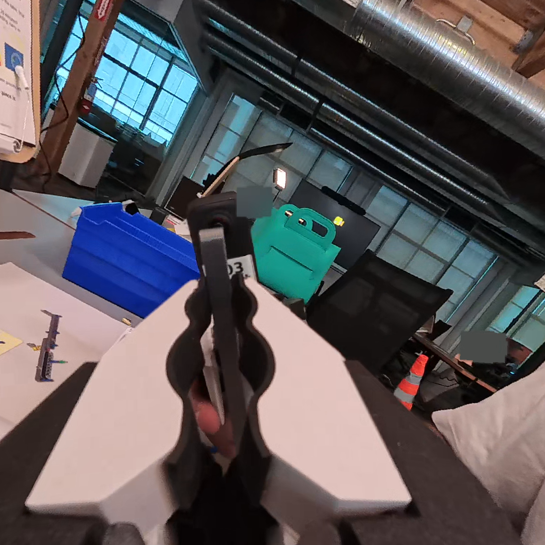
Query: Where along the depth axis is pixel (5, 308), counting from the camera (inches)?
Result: 13.7 inches
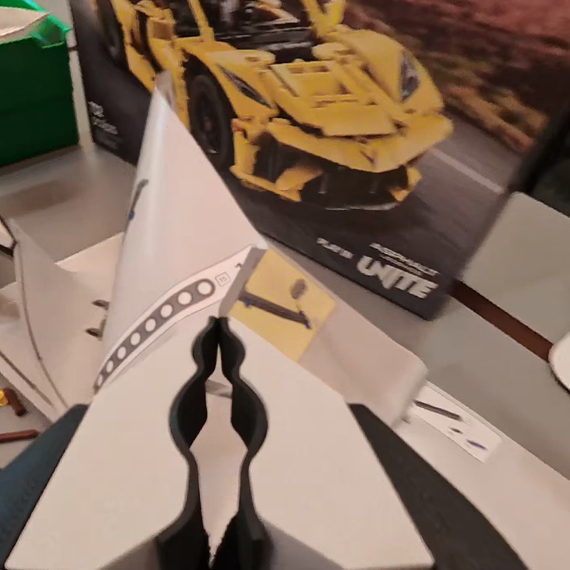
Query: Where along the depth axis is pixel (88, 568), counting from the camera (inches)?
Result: 2.1 inches
